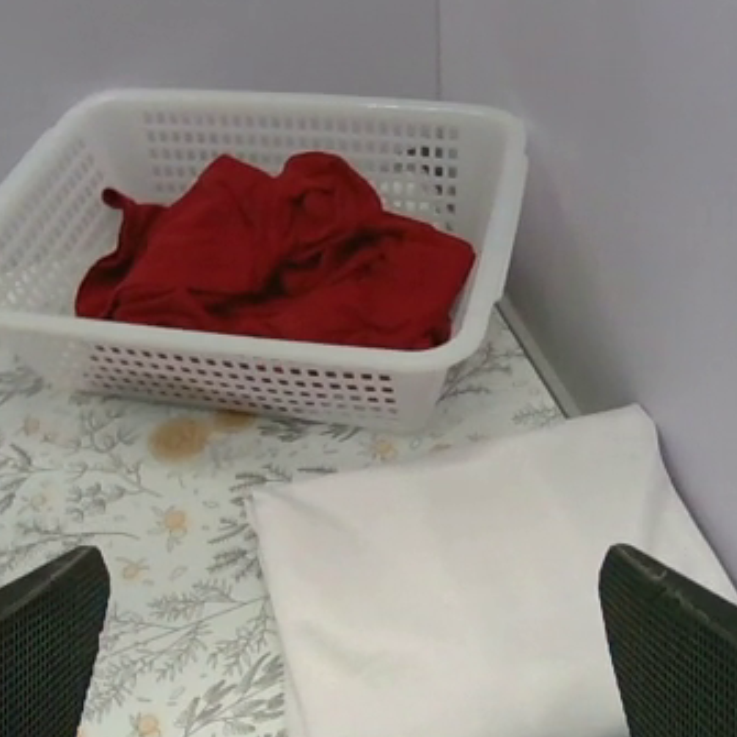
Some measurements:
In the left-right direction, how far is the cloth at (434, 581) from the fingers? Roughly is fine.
Right 41 millimeters.
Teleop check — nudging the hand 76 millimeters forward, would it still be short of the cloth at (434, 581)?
Yep.
